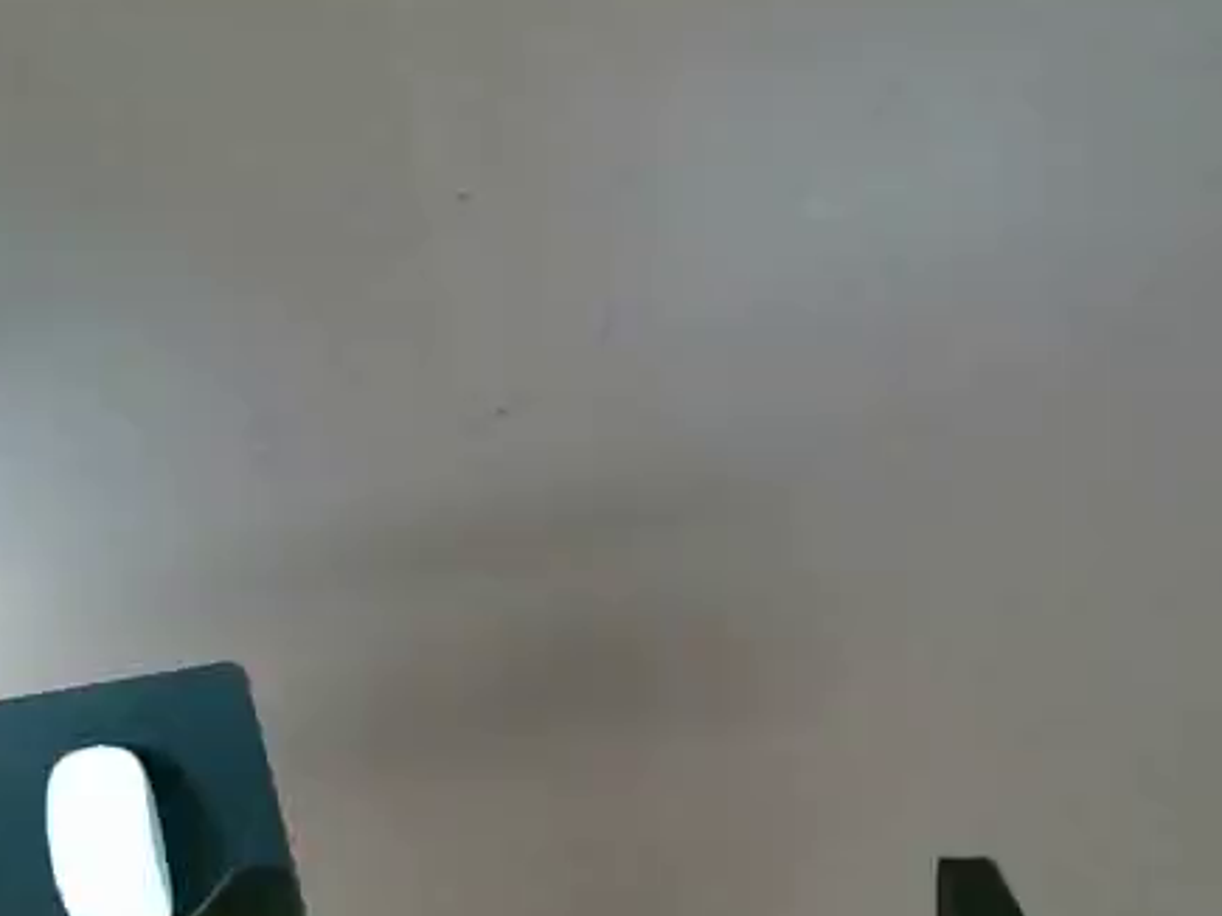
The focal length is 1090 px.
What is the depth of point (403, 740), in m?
0.607
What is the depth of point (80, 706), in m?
0.603
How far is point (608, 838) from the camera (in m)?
0.616
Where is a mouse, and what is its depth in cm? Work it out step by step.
Pixel: (102, 841)
Endpoints: (48, 856), (162, 836)
Apparent size = √((162 − 48)² + (856 − 836)²) = 116 px
True size ≈ 6.3 cm
Depth = focal length × true size ÷ apparent size = 1090 × 6.3 ÷ 116 = 59.2 cm
